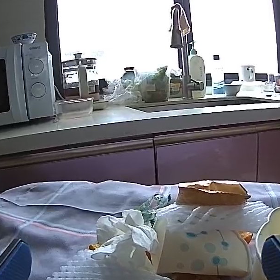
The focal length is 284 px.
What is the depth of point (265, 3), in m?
1.516
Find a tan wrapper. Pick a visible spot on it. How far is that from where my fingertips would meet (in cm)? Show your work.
Where the fingertips would meet: pixel (147, 241), depth ≈ 12.9 cm
Tan wrapper: pixel (212, 194), depth ≈ 24.1 cm
Forward = object depth − fingertip depth = 24.1 − 12.9 = 11.2 cm
Right of the fingertips ≈ 5.8 cm
Down from the fingertips ≈ -0.9 cm
Straight-line distance = √(forward² + right² + down²) = √(11.2² + 5.8² + (-0.9)²) = 12.6 cm
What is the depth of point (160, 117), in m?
0.747
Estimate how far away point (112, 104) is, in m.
1.199
